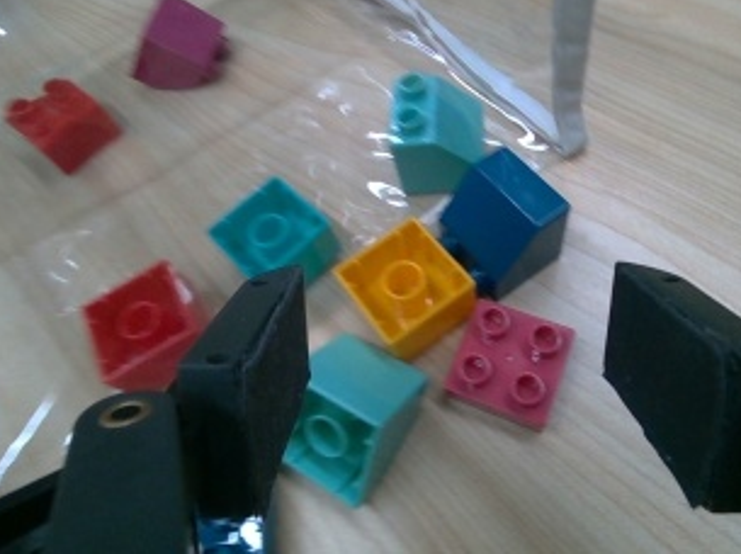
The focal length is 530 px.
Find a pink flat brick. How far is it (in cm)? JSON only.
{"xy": [511, 363], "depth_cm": 15.7}
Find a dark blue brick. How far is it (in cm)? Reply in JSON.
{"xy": [506, 219], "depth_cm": 16.0}
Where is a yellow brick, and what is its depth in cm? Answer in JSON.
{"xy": [406, 285], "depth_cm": 16.6}
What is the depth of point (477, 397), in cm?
15.4
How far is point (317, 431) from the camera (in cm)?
14.8
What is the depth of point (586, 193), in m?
0.192
